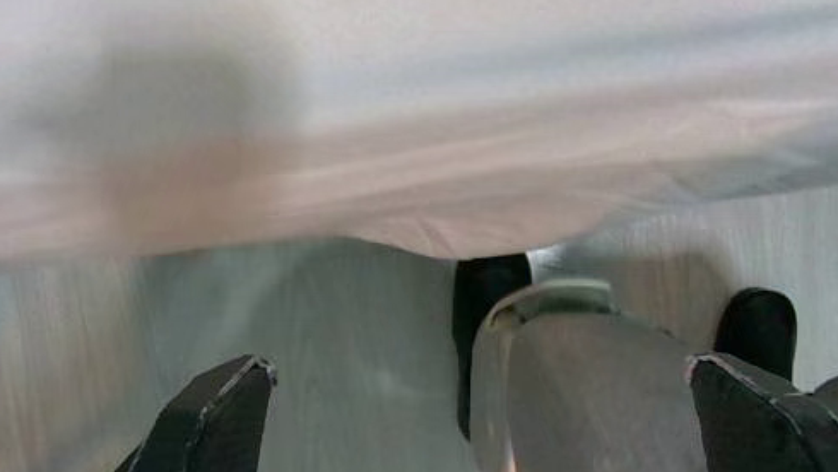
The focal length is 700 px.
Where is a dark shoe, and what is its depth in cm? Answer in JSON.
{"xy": [758, 329], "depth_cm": 59.9}
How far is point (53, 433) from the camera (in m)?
0.60
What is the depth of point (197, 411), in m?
0.08
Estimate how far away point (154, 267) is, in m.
0.58
